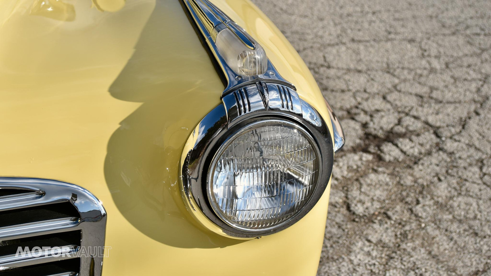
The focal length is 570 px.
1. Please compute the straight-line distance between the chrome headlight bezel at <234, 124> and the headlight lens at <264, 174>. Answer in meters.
0.095 meters
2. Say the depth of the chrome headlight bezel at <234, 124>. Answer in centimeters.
78.1 centimeters
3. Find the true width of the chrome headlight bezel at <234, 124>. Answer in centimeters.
21.8 centimeters
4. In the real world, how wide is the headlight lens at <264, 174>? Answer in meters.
0.176 meters
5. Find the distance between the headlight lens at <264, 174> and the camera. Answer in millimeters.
825 millimeters
